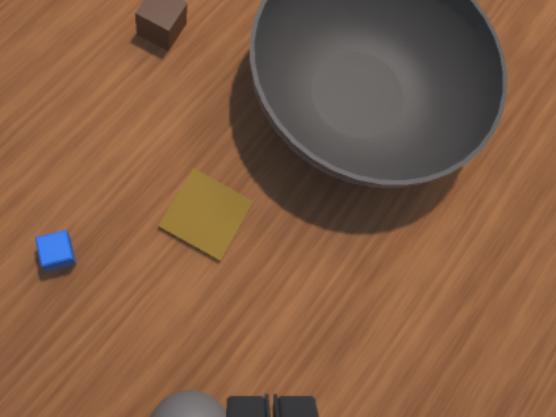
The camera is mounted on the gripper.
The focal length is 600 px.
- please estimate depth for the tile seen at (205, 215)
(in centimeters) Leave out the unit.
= 38.1
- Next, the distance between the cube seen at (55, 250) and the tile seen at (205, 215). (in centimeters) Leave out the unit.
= 9.4
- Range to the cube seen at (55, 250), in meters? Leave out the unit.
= 0.343
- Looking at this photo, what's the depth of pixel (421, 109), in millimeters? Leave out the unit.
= 430
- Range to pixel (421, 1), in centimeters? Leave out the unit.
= 42.7
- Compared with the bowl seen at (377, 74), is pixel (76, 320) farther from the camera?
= nope
